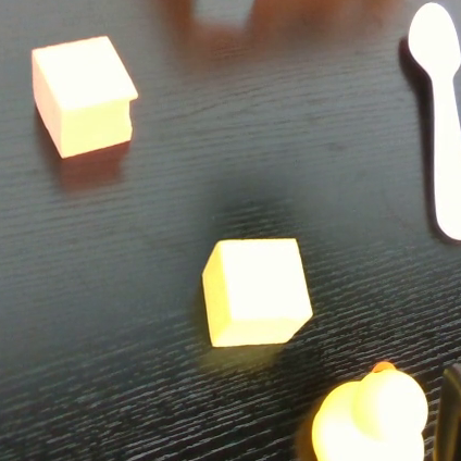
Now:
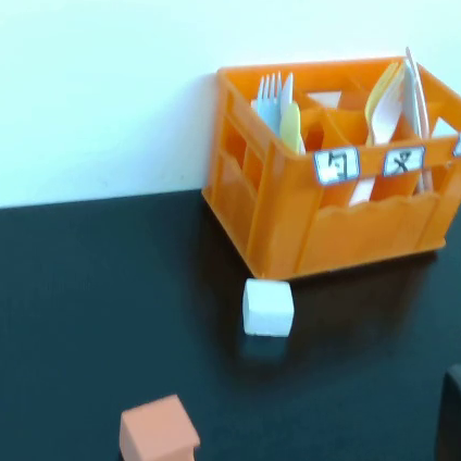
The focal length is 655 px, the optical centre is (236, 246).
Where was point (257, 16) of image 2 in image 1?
out of view
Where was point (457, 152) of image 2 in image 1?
out of view
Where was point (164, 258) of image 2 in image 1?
out of view
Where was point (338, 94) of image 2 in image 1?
out of view
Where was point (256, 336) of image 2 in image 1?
out of view
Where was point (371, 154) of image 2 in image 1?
out of view
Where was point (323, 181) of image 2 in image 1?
out of view
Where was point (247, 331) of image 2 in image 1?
out of view
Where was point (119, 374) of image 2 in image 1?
[33, 17]
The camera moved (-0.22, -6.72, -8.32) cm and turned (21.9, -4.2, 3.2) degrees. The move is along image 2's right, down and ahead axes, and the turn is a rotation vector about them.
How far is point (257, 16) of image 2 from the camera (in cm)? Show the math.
In image 1: out of view, so can't triangulate
Depth ≈ 57.5 cm
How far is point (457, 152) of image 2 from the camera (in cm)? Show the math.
In image 1: out of view, so can't triangulate
Depth ≈ 57.2 cm
